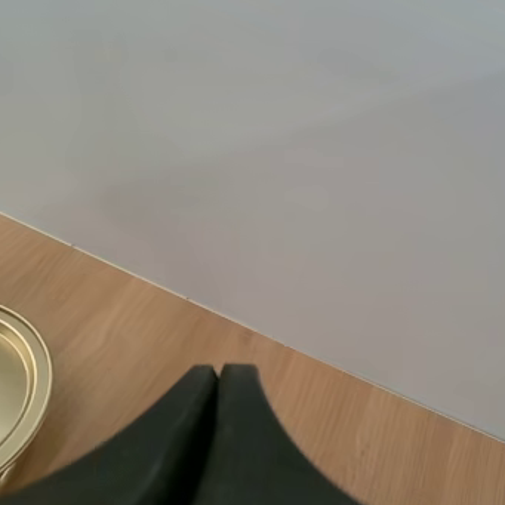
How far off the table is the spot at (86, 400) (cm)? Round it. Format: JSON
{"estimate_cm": 0}
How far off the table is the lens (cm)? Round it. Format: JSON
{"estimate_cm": 45}
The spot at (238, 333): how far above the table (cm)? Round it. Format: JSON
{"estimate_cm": 0}
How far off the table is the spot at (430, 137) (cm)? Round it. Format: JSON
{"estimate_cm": 27}
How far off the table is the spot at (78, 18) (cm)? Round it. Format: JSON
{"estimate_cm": 26}
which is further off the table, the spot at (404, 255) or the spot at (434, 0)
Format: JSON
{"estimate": "spot at (434, 0)"}
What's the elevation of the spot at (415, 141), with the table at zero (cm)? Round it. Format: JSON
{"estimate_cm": 26}
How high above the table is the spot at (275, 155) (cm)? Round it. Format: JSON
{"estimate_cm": 21}
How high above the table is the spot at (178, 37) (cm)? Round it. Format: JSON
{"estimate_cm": 27}
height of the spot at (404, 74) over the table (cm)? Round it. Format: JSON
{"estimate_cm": 30}
